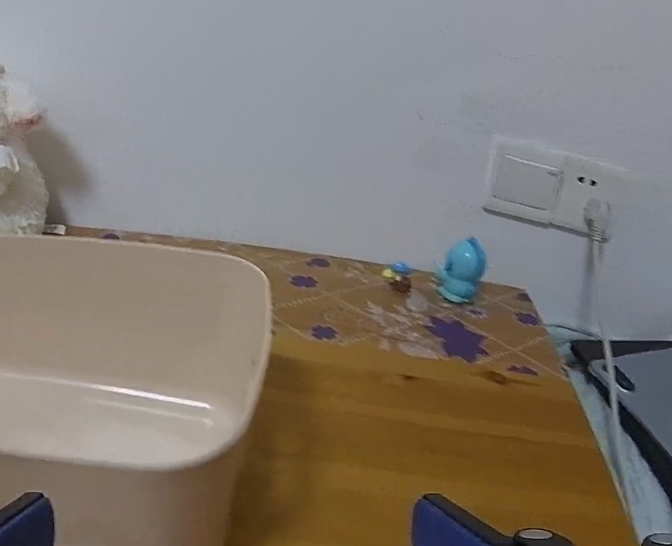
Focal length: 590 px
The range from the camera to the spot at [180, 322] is 0.398 m.
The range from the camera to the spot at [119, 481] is 0.203 m.
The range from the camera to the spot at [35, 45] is 0.604 m.
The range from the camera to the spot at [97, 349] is 0.404 m.
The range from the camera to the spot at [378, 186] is 0.681 m.
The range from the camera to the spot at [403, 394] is 0.479 m.
